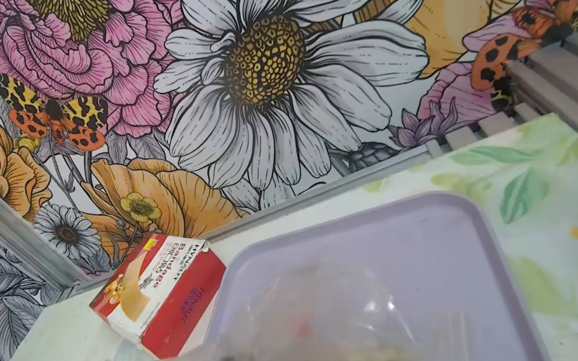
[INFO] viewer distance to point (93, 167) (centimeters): 47.6
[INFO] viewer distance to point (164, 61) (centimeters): 38.9
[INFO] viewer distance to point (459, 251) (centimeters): 25.3
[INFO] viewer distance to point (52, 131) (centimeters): 44.4
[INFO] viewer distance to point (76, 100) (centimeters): 41.6
